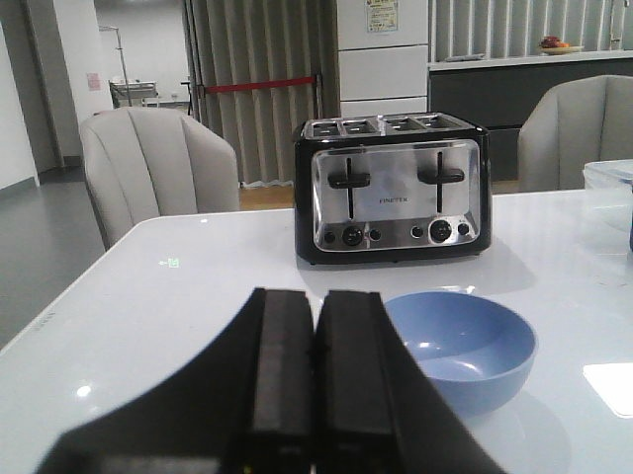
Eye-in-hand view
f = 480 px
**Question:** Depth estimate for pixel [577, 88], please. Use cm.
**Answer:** 165.3 cm

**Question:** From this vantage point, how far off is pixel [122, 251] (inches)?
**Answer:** 30.5 in

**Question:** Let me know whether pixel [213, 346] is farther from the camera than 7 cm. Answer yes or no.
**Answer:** Yes

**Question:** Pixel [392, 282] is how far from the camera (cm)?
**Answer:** 60.6 cm

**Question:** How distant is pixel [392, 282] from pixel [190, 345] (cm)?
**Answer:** 25.3 cm

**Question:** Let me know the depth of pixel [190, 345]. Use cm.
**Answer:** 49.8 cm

